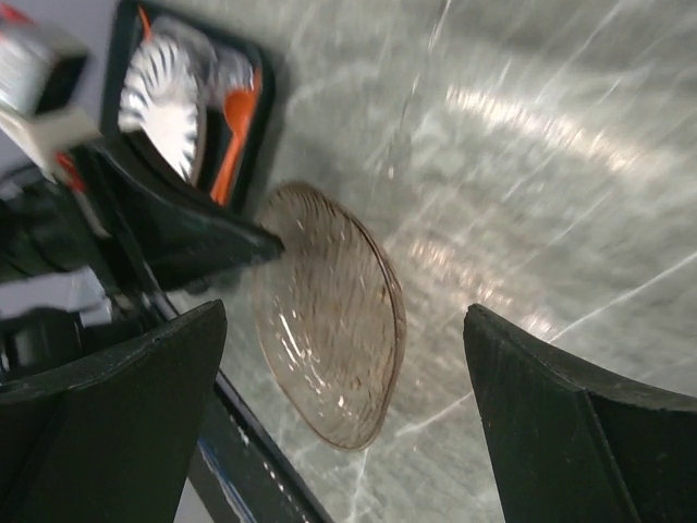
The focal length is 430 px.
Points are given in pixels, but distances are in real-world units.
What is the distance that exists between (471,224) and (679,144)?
101 mm

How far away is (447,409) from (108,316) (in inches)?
19.34

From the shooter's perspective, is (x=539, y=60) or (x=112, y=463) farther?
(x=539, y=60)

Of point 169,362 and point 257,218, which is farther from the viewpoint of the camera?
point 257,218

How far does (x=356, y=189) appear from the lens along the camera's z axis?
0.301m

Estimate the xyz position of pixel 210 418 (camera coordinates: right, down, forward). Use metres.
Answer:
(-0.150, 0.164, 0.438)

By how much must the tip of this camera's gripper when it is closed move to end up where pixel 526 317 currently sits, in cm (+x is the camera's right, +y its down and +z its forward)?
(9.5, 1.2, 7.6)

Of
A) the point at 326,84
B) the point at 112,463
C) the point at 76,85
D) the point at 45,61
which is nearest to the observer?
the point at 112,463

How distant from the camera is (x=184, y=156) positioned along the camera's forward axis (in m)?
0.446

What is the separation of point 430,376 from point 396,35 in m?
0.218

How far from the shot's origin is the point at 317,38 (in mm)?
322

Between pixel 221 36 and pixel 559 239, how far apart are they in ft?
1.103

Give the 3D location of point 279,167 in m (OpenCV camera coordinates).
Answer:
(-0.065, -0.077, 0.357)

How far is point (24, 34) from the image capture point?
0.667ft

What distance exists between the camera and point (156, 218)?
0.262 m

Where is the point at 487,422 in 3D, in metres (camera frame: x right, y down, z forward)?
(0.037, 0.046, 0.121)

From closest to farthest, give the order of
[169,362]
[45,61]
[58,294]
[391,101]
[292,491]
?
1. [169,362]
2. [45,61]
3. [391,101]
4. [292,491]
5. [58,294]

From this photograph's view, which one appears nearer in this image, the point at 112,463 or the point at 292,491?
the point at 112,463

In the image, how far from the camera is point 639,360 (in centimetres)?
19.2

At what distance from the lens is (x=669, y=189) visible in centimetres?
18.2

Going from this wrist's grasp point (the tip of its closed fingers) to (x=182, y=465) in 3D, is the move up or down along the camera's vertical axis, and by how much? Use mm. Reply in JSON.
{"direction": "down", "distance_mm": 37}

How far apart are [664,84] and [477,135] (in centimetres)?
8.7

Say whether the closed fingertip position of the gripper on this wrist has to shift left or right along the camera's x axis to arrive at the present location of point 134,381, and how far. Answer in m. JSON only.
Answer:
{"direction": "left", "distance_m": 0.042}

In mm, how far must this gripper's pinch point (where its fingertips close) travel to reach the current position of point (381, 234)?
144

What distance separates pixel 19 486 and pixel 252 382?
34.3 cm

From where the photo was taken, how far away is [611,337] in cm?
19.9

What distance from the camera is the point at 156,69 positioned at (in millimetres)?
472
